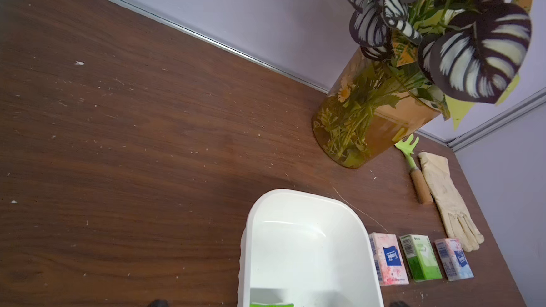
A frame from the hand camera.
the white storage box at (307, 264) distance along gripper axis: 15 cm
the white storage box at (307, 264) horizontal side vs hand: right
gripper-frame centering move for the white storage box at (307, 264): 3 cm right and 13 cm down
